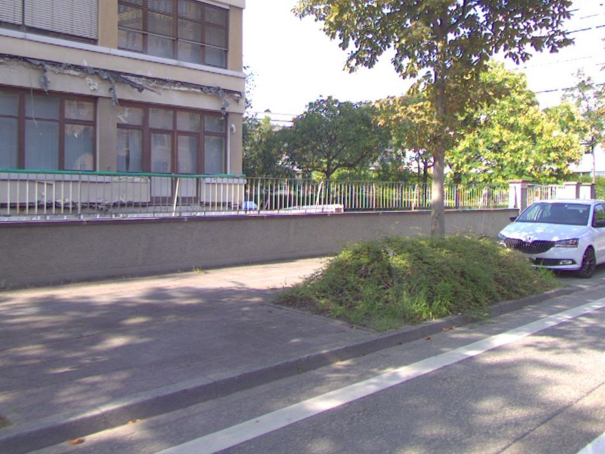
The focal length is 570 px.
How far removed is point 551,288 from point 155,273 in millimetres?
6406

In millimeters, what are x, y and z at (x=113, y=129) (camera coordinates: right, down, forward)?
(-6492, -3224, 18755)

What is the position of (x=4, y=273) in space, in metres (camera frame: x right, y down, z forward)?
(-4.35, 0.68, 7.91)

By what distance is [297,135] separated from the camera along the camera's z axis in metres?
37.6

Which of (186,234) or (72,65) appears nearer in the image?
(186,234)

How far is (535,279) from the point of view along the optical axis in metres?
9.53

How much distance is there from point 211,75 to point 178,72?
1.58 metres

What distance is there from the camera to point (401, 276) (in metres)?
7.77

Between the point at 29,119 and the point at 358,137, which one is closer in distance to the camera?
the point at 29,119

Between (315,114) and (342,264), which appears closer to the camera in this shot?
(342,264)

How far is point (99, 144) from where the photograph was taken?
1845cm

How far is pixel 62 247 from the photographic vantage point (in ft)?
28.1

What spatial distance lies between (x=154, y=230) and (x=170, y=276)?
902mm

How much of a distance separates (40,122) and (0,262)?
434 inches

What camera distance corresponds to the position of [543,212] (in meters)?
13.9

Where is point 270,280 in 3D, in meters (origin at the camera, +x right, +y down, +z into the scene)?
(-0.55, 0.84, 9.51)

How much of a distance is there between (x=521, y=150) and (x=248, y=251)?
19.9m

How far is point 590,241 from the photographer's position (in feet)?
38.3

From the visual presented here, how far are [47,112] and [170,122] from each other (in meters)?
4.79

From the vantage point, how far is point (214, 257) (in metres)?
10.8

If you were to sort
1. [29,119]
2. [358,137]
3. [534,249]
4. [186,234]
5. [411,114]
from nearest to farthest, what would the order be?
1. [411,114]
2. [186,234]
3. [534,249]
4. [29,119]
5. [358,137]

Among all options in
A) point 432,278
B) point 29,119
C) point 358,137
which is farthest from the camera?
point 358,137

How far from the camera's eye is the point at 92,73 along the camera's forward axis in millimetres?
18029
